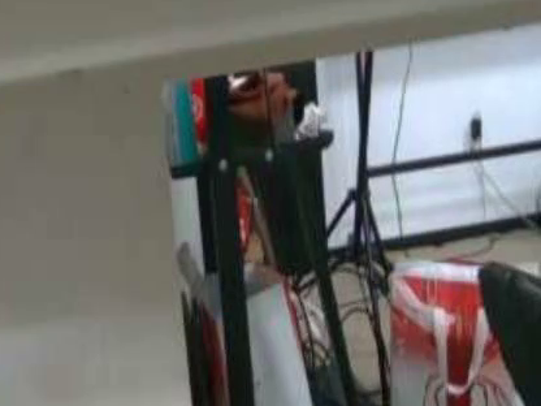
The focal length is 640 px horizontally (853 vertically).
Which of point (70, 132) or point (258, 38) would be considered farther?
point (70, 132)

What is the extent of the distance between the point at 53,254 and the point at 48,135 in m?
0.125

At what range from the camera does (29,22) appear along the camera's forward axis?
0.291 meters

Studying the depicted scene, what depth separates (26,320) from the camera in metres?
0.863

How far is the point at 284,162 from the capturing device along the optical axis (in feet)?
3.420

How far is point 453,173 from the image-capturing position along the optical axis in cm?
319.9

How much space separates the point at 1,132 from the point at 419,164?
2.311 meters

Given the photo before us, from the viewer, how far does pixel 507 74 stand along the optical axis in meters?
3.196

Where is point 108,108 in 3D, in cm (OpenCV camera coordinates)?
(-22.3, -9.7, 85.8)

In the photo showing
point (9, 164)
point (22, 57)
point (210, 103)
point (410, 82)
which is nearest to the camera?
point (22, 57)

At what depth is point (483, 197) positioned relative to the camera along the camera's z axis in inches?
127.54

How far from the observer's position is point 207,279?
47.95 inches

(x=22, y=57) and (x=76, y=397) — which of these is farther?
(x=76, y=397)

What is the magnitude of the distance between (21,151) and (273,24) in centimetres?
62.9

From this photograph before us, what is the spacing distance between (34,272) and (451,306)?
92.9 cm

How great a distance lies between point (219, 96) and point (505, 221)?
2.572m

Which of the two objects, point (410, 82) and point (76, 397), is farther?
point (410, 82)

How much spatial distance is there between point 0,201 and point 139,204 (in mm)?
194

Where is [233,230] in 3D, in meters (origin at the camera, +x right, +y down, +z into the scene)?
(-0.061, 0.035, 1.014)

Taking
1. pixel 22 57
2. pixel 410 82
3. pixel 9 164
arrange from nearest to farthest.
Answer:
pixel 22 57 → pixel 9 164 → pixel 410 82

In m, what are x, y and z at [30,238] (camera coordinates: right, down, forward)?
(-0.337, 0.037, 0.853)

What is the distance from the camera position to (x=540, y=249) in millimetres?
2926

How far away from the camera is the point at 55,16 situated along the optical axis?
0.293 meters
